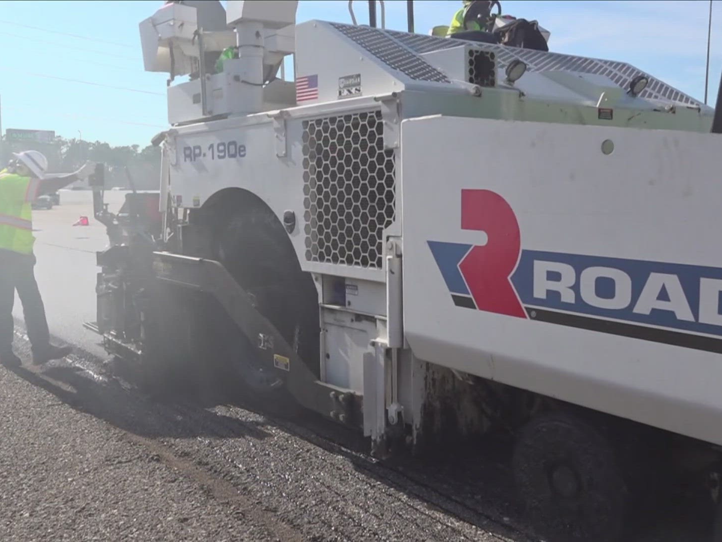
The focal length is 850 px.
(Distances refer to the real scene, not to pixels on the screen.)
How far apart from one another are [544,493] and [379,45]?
2.45 m

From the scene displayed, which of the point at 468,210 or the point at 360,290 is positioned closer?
the point at 468,210

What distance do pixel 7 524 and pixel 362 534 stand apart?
5.46 ft

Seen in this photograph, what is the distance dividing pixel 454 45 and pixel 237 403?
2849mm

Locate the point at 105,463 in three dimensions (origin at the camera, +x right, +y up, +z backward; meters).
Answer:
(-1.42, -1.07, -4.67)

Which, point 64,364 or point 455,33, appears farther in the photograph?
point 64,364

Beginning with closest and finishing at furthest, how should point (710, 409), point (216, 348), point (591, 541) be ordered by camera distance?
1. point (710, 409)
2. point (591, 541)
3. point (216, 348)

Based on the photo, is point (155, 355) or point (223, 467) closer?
point (223, 467)

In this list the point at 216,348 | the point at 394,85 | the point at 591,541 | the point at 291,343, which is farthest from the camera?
the point at 216,348

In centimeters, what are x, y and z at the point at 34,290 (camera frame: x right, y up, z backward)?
(-298, -18, -766)

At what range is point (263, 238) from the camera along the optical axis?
5.48 metres

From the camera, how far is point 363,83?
4.36m

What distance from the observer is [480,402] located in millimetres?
4303

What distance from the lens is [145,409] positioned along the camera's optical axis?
19.0ft

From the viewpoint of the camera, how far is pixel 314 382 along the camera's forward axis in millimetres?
4898

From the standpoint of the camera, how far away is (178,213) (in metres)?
6.36

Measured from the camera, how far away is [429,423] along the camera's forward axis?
14.0 feet

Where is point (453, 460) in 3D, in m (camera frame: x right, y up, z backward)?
(0.51, -1.05, -4.69)

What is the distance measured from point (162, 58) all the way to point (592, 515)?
5014 mm

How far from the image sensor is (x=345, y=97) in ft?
14.8

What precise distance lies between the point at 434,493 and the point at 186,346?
8.70 feet

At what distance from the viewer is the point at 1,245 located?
7540 mm

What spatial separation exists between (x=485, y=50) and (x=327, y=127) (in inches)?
36.3
